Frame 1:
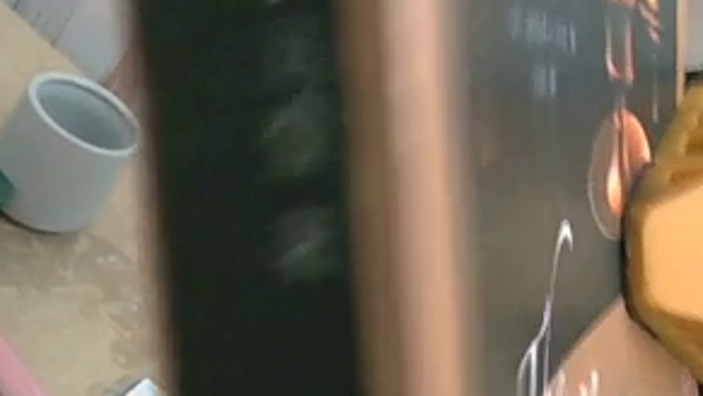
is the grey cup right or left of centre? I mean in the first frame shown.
Left
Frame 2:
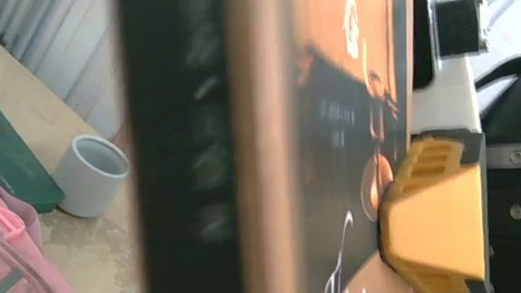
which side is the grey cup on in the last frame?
Left
